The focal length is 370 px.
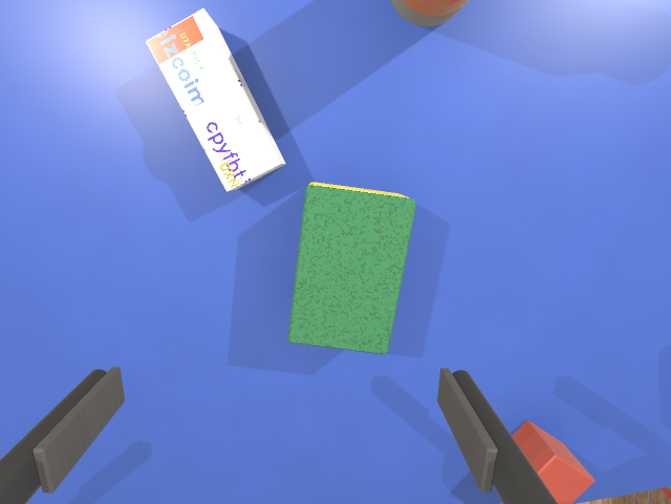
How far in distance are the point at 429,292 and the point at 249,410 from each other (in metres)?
0.149

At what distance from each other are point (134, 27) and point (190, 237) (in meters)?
0.120

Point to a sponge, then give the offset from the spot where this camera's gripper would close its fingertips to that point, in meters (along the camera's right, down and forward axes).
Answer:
[349,267], offset (0.023, -0.030, 0.089)

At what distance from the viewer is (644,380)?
0.854 ft

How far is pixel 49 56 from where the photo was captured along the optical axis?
0.661ft

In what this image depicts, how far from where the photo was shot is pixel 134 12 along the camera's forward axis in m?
0.198

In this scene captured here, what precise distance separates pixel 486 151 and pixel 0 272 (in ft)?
1.026

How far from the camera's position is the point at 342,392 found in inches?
10.06

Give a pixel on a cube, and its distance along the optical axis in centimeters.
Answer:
[553, 463], 23.3 centimeters

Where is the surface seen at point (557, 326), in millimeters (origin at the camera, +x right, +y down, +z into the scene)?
(146, 49, 249)

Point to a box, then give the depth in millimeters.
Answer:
(216,100), 185 millimeters

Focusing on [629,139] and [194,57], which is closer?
[194,57]

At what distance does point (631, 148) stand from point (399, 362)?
19.1 centimetres

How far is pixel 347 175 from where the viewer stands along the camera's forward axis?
0.729 feet

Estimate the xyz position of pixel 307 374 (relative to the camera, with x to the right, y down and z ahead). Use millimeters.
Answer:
(-19, 84, 252)

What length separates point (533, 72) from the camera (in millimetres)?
213

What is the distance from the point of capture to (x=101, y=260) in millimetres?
229

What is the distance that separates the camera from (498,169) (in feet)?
0.736
